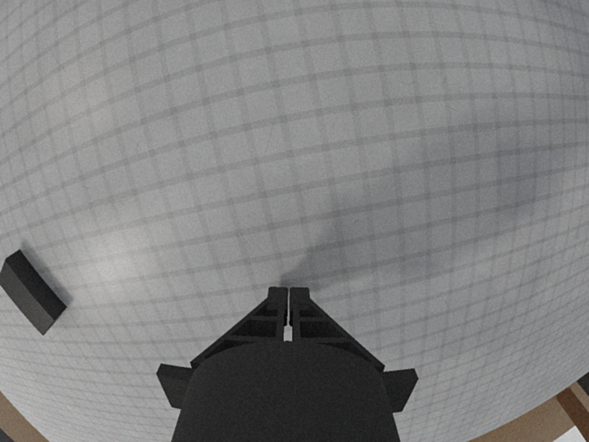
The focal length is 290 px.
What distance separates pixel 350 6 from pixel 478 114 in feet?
0.27

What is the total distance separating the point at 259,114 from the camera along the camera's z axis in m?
0.12

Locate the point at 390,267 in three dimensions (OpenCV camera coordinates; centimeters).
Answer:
(5.2, 2.5, 15.0)

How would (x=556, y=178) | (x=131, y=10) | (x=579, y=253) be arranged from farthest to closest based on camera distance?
(x=579, y=253), (x=556, y=178), (x=131, y=10)

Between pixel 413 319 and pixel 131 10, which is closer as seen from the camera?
pixel 131 10

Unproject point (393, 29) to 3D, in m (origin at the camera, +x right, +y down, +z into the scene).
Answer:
(0.046, -0.089, 0.109)

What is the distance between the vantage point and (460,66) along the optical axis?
114mm

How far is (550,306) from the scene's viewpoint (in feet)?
0.57

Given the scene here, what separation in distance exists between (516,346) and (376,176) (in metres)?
0.21

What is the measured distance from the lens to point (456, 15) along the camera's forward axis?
0.342 feet

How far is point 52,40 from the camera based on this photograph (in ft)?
0.33

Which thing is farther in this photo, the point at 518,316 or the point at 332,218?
the point at 518,316

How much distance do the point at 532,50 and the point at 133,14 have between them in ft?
0.72

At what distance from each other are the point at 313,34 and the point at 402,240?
0.361 feet

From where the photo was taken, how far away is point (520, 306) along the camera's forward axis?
0.553 feet

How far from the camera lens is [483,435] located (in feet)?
4.74

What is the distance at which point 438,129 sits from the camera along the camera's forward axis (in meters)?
0.12

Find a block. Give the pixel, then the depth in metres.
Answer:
(30, 292), 0.134 metres
